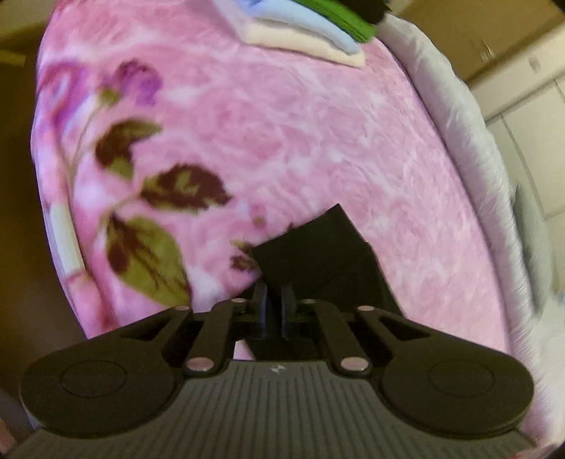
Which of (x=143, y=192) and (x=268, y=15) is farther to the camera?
(x=268, y=15)

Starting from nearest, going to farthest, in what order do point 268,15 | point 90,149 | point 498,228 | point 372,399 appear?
1. point 372,399
2. point 90,149
3. point 268,15
4. point 498,228

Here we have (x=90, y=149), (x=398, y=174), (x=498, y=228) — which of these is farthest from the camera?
(x=498, y=228)

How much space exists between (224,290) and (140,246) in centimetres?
6.3

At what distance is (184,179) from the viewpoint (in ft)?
0.60

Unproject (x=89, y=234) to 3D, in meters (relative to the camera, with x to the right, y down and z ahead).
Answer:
(-0.120, 0.005, 0.137)

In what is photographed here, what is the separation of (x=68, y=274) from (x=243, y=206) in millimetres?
139

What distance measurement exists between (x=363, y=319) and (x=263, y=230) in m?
0.14

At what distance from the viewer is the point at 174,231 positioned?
0.17 m

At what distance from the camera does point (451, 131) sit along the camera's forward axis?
0.57 m

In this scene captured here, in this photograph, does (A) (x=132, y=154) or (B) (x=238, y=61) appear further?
(B) (x=238, y=61)

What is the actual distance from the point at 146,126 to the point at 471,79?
202.6 cm

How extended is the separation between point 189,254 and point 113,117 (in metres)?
0.12

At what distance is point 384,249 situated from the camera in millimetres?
304

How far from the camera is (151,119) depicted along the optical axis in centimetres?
18.1

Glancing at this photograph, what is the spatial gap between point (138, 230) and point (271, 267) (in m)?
0.10

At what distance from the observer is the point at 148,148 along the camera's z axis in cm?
17.4

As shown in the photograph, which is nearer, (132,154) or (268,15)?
(132,154)

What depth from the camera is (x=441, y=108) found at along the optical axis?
575 mm

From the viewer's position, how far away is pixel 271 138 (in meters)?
0.25

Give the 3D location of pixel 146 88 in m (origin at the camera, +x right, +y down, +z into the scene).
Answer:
(-0.113, -0.120, 0.186)

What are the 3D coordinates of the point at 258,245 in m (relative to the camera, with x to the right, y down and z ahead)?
(-0.014, 0.014, 0.194)

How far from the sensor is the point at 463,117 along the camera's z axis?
54.2cm
